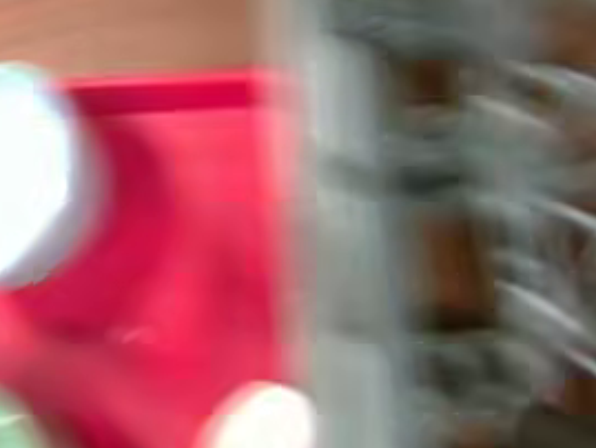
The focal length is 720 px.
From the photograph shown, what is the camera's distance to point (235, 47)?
0.357 meters

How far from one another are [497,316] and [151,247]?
0.156m

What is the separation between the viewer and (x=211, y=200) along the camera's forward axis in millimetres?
338

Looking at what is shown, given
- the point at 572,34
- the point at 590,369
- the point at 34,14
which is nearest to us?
the point at 590,369

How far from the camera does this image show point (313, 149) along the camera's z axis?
0.216m

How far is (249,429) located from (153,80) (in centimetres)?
16.7

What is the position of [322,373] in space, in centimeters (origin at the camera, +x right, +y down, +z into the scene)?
(0.5, 4.0, 20.0)

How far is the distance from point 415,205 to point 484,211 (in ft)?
0.081

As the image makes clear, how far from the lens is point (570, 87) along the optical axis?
281 mm

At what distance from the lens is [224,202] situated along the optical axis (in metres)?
0.335

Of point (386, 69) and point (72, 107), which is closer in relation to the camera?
point (386, 69)

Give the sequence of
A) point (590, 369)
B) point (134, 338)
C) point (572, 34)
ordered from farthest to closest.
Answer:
point (134, 338) > point (572, 34) > point (590, 369)

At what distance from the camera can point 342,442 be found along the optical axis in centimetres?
19.7

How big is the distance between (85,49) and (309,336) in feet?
0.852

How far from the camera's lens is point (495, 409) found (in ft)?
0.876

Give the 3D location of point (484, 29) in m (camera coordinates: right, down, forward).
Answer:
(0.073, -0.078, 0.299)

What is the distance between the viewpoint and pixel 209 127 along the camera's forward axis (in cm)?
34.7

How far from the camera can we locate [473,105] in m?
0.303

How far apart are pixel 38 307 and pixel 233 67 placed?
15.8 centimetres

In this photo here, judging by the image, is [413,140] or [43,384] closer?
[413,140]

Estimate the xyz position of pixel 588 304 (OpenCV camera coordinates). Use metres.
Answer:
(0.096, 0.027, 0.266)

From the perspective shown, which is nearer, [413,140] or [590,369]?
[590,369]

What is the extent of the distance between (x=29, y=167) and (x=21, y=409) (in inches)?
5.04
